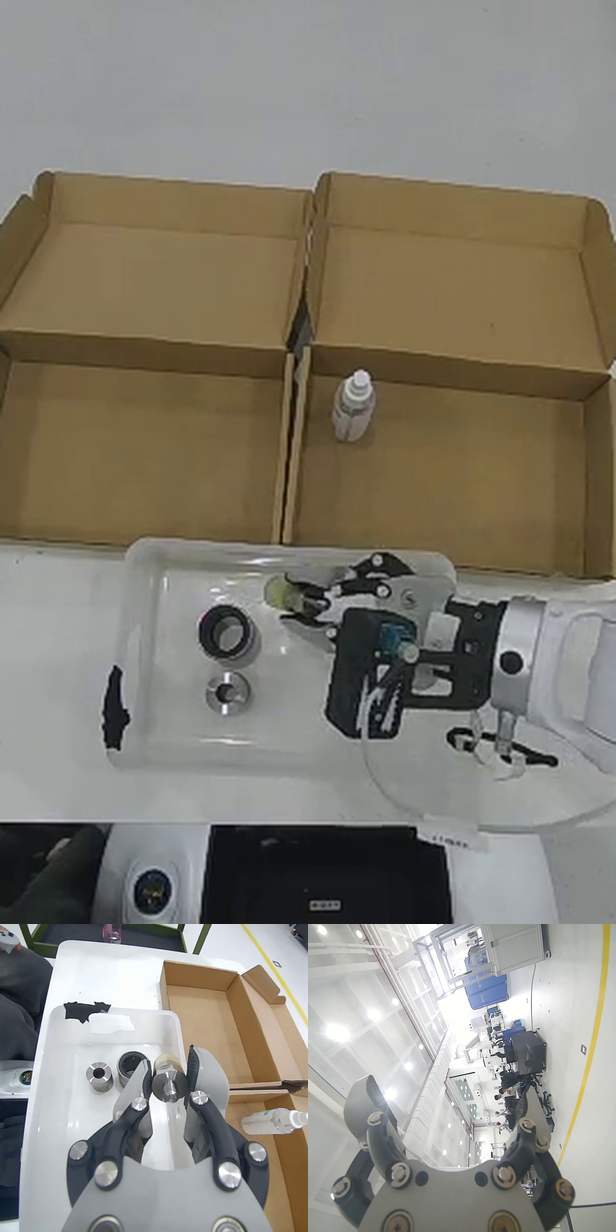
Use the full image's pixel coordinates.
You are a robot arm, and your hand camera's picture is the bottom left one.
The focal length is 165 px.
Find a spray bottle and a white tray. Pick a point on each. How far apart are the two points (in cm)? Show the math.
Spray bottle: pixel (276, 1121), depth ≈ 25.1 cm
White tray: pixel (43, 1098), depth ≈ 22.9 cm
Offset in the image plane ≈ 34.9 cm
Depth offset = 25.1 − 22.9 = 2.2 cm
Straight-line distance = √(offset in the image plane² + depth offset²) = √(34.9² + 2.2²) = 35.0 cm
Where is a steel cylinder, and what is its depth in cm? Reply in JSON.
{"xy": [98, 1078], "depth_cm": 27.6}
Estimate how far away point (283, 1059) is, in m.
0.393
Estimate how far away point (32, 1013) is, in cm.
55.7
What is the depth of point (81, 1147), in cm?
7.1
